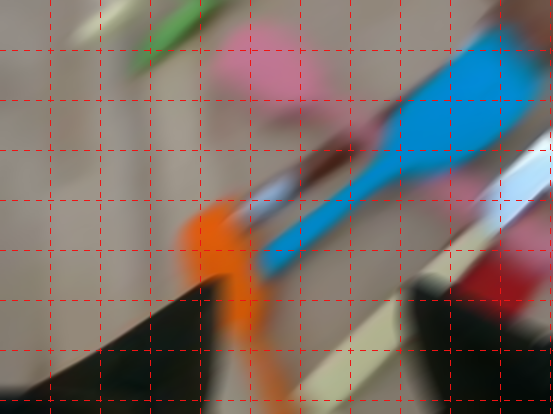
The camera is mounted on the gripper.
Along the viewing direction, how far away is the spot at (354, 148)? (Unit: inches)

Approx. 9.2 inches

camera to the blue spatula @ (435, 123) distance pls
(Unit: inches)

Approx. 7.9 inches

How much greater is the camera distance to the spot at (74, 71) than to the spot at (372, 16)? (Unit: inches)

Approx. 3.0 inches

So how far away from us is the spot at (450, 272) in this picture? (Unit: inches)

Approx. 7.6 inches

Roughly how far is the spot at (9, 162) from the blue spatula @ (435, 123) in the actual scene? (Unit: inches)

Approx. 11.7 inches

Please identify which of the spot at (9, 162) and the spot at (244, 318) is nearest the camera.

The spot at (244, 318)

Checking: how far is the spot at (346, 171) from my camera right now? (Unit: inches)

Approx. 9.2 inches

